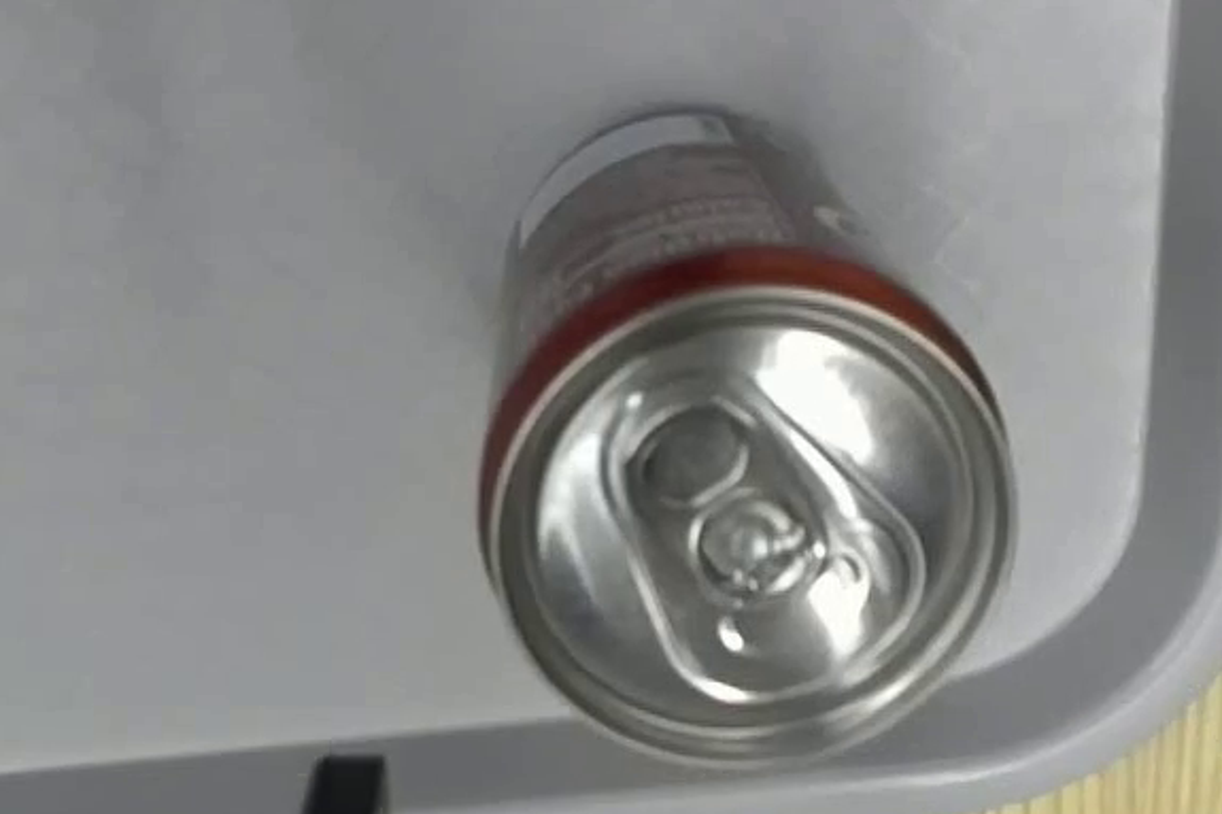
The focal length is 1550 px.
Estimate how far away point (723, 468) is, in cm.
15.7
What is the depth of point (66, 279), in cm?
25.4
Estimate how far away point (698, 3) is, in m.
0.23
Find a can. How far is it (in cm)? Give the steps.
Pixel: (742, 509)
Edge pixels: (510, 622), (911, 293)
Apparent size = √((911 − 510)² + (622 − 293)²) = 519 px
Actual size ≈ 5.3 cm
Depth = focal length × actual size ÷ apparent size = 1550 × 5.3 ÷ 519 = 15.8 cm
